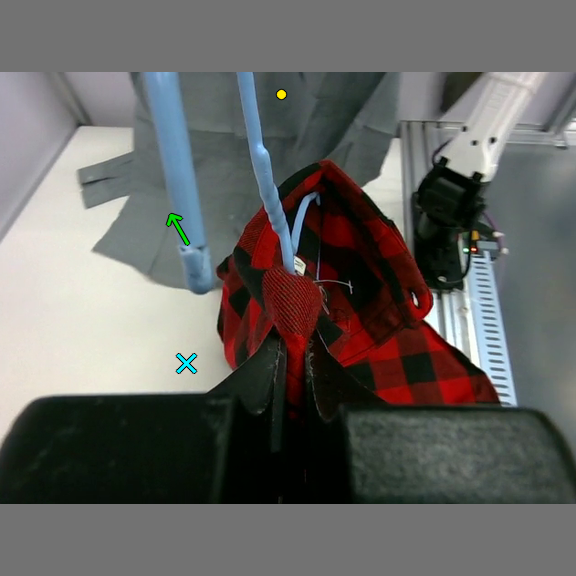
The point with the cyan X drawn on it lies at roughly 50 cm from the camera.
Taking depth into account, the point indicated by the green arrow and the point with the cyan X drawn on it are 28 cm apart.
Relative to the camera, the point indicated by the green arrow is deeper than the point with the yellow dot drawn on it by 13 cm.
